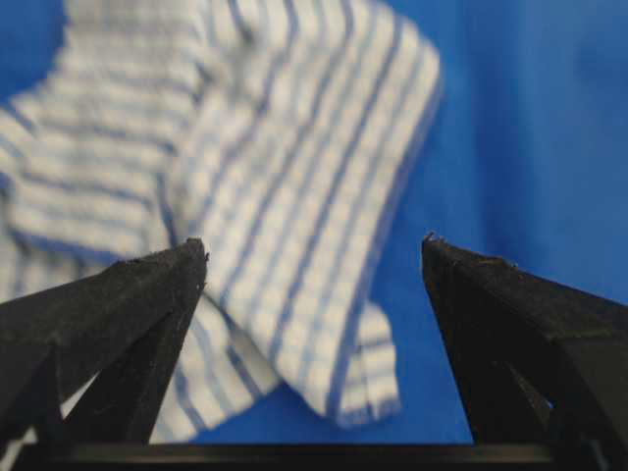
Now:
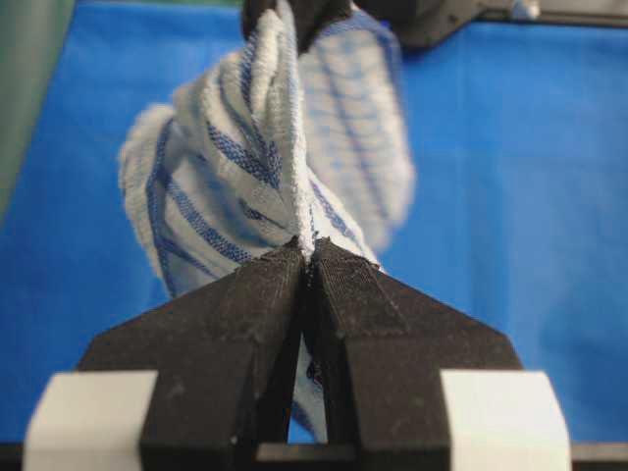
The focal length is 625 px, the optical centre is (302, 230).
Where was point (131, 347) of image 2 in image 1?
on the gripper
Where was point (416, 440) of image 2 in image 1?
on the gripper
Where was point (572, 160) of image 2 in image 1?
out of view
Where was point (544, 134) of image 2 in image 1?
out of view
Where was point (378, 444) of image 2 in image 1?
on the gripper
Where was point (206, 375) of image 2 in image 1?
on the gripper
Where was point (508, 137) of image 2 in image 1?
out of view
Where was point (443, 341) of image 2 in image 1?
on the gripper
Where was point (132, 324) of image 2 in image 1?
on the gripper
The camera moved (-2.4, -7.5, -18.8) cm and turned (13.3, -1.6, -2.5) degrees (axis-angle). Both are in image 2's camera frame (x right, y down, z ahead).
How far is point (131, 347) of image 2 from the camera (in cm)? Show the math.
Match in image 1: it moves with the camera, so can't triangulate
Estimated depth: about 9.0 cm
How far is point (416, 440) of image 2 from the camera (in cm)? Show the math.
Match in image 1: it moves with the camera, so can't triangulate
Estimated depth: about 7.3 cm
